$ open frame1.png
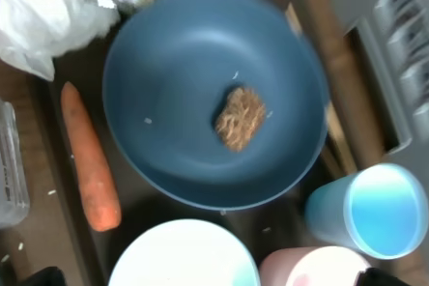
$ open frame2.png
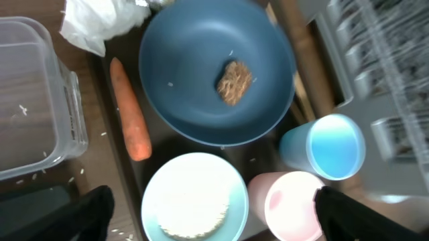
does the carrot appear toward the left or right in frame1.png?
left

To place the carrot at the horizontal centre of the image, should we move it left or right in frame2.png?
right

